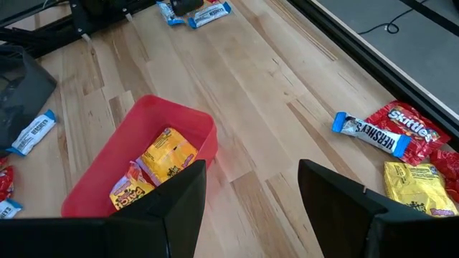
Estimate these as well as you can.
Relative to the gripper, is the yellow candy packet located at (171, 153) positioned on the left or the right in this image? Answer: Left
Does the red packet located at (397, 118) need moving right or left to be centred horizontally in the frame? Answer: Left
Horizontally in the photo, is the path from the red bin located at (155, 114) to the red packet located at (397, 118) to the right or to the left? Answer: Right
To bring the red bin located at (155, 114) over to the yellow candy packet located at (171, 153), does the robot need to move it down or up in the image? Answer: Down
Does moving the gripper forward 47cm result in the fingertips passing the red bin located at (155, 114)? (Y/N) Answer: Y
